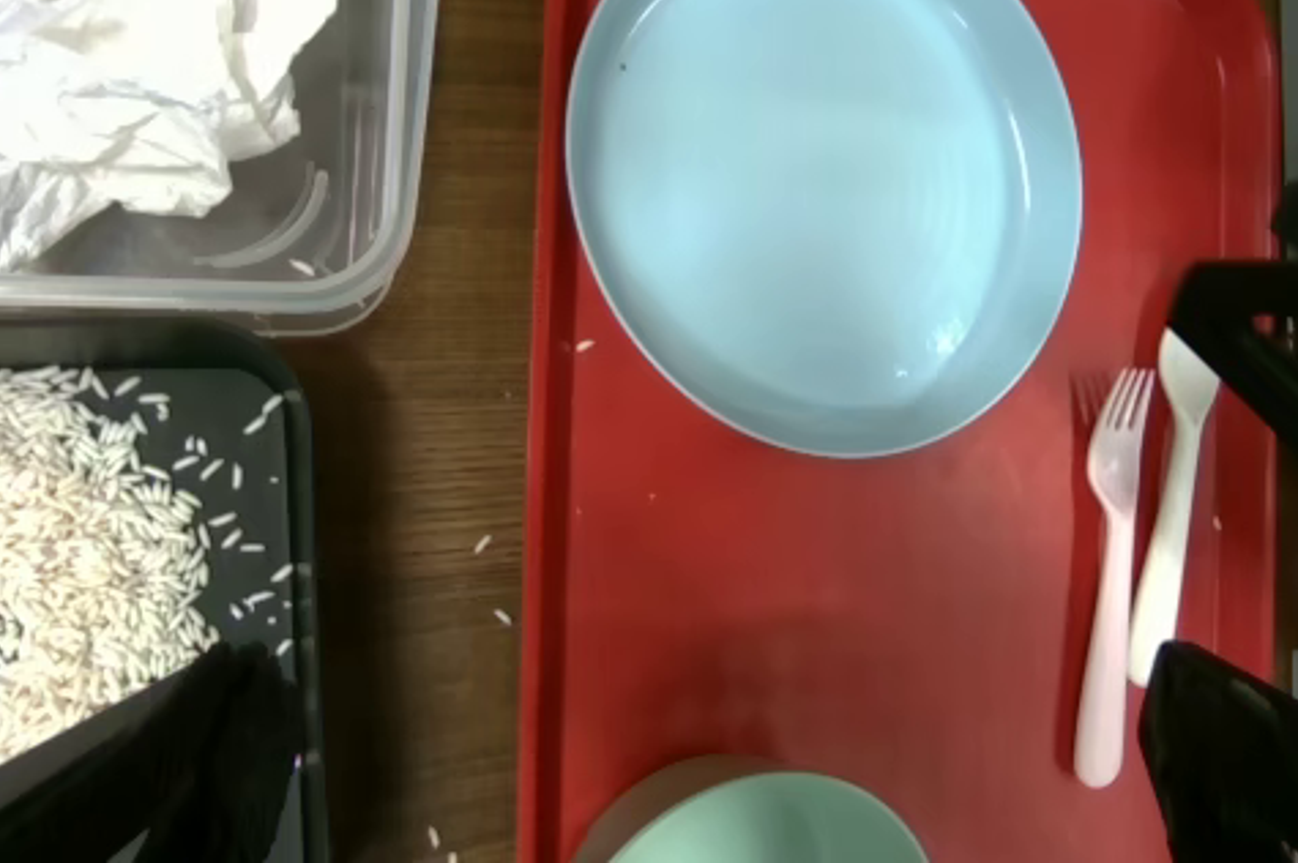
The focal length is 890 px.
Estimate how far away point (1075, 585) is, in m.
0.34
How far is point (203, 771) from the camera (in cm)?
8.0
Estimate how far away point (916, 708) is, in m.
0.31
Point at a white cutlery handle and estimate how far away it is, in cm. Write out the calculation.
Position in the image: (1105, 673)
Edges: (1095, 787), (1116, 520)
Size in the image = √((1116 - 1095)² + (787 - 520)²) = 268 px
Physical size ≈ 10.0 cm
Distance from the camera = focal length · physical size / size in the image = 890 · 10.0 / 268 = 33.2 cm
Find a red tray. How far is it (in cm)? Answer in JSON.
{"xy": [807, 613], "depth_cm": 29.7}
